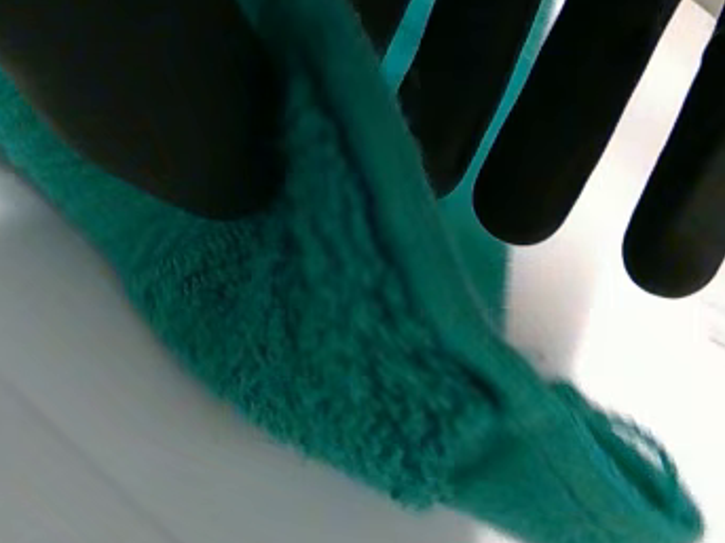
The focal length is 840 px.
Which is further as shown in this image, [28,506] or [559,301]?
[559,301]

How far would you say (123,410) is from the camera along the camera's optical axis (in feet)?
0.39

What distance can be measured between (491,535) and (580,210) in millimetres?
123

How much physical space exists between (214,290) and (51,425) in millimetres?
29

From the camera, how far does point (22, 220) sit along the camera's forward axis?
5.20 inches

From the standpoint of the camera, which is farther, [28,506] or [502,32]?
[502,32]

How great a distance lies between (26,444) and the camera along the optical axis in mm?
110

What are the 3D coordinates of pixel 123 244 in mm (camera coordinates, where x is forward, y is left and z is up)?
(130, 36, 4)

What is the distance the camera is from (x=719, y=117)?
11.6 centimetres

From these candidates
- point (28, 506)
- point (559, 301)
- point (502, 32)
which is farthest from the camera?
point (559, 301)

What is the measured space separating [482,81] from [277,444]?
0.219 ft

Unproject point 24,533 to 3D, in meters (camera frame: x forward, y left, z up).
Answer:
(0.103, 0.041, -0.032)

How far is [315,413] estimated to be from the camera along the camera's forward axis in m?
0.12

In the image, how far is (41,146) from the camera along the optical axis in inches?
5.16

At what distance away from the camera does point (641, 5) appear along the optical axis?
12.4 cm

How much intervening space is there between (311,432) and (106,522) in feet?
0.10

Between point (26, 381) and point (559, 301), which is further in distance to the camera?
point (559, 301)

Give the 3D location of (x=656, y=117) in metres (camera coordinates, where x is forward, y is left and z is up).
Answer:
(0.328, -0.118, 0.062)

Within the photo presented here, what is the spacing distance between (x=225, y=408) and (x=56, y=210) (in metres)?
0.04

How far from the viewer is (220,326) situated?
12.4 cm

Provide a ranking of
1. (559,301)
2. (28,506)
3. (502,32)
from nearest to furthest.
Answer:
(28,506) → (502,32) → (559,301)

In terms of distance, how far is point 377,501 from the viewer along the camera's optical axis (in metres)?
0.13

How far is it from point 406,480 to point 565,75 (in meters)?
0.07
